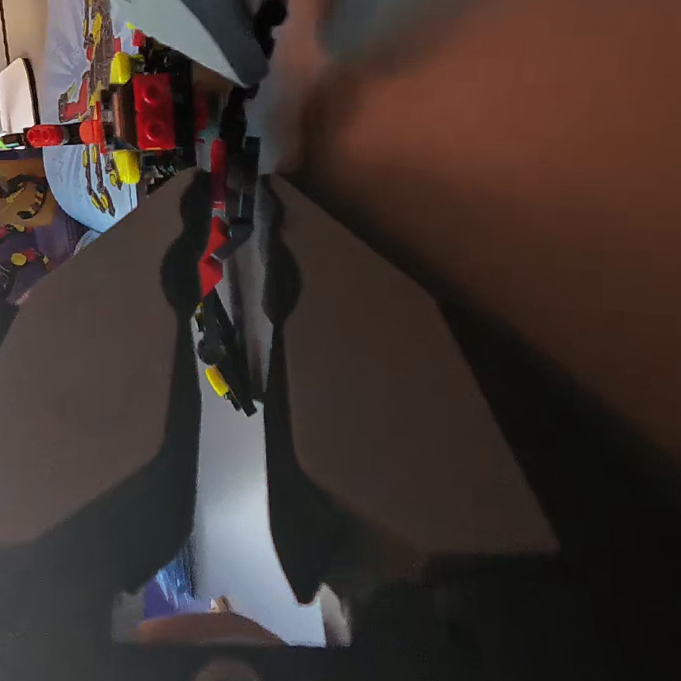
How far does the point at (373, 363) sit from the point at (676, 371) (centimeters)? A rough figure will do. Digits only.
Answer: 3
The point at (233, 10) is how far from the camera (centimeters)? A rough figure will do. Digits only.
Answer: 10
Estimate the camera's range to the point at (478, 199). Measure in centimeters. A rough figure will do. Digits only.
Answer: 10
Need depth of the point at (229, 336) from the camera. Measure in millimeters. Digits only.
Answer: 171
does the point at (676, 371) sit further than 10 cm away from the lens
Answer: No.
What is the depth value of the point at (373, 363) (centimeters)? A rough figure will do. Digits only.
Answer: 9
